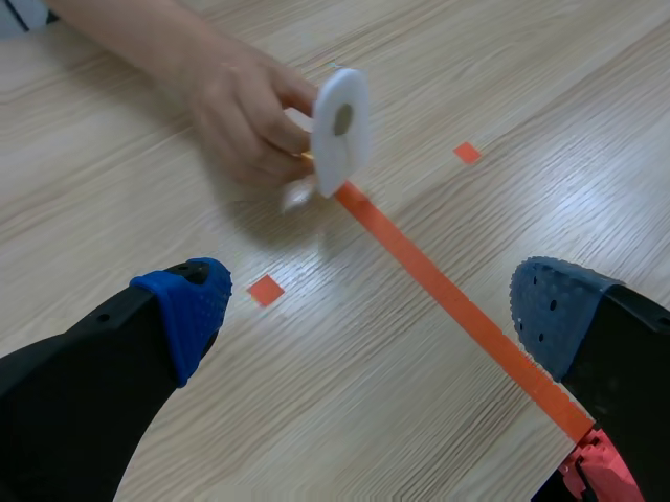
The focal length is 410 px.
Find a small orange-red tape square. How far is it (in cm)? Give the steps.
Location: (266, 290)
Edges: (256, 300), (274, 281)
Span in the image = sqrt((274 - 256)^2 + (300 - 281)^2) = 26 px
Actual span: about 1.9 cm
Depth = focal length * actual span / span in the image = 410 * 1.9 / 26 = 30.0 cm
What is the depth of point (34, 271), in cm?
29.8
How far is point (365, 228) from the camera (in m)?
0.324
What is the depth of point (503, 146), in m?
0.370
